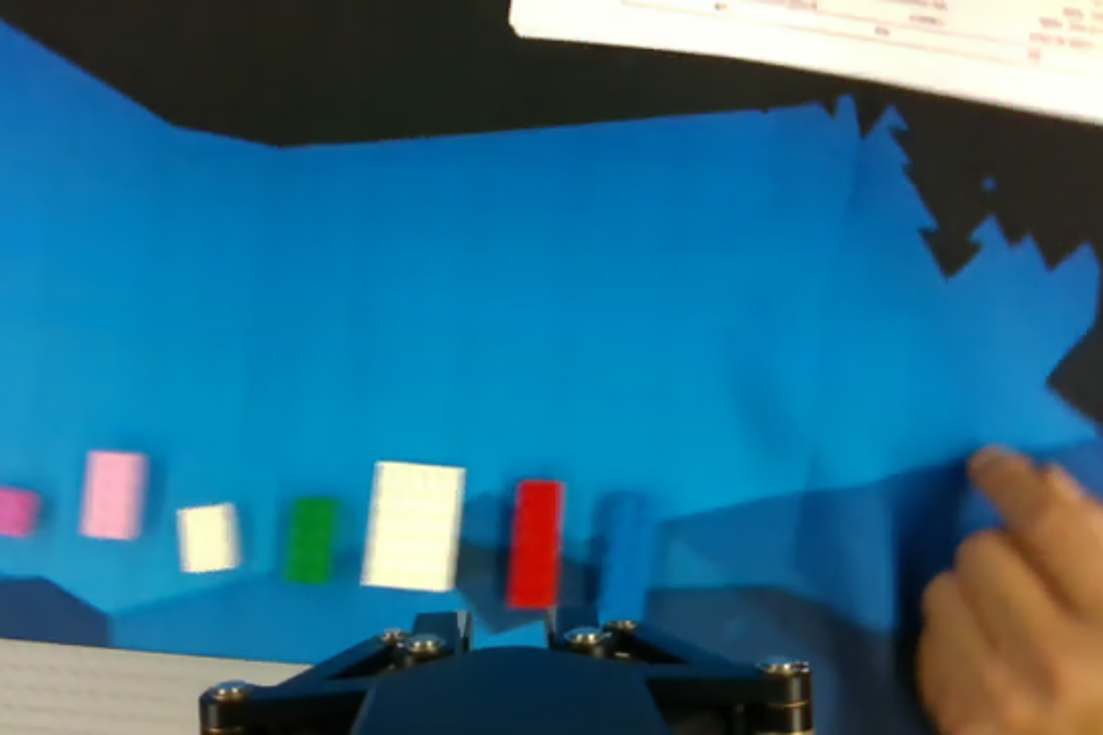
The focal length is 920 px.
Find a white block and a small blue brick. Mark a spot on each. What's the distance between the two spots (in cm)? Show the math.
White block: pixel (209, 521), depth ~ 35.0 cm
Small blue brick: pixel (632, 519), depth ~ 35.7 cm
Offset across the image ~ 16.1 cm
Depth offset = 35.7 - 35.0 = 0.7 cm
Straight-line distance = sqrt(offset across the image**2 + depth offset**2) = sqrt(16.1**2 + 0.7**2) = 16.1 cm
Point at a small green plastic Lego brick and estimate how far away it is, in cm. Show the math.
Location: (309, 560)
Edge pixels: (307, 583), (313, 499)
Size in pixels = sqrt((313 - 307)**2 + (583 - 499)**2) = 84 px
Real size ~ 3.1 cm
Depth = focal length * real size / size in pixels = 920 * 3.1 / 84 = 34.0 cm
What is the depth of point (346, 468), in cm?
36.0
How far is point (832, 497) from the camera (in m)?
0.362
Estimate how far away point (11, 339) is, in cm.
35.8
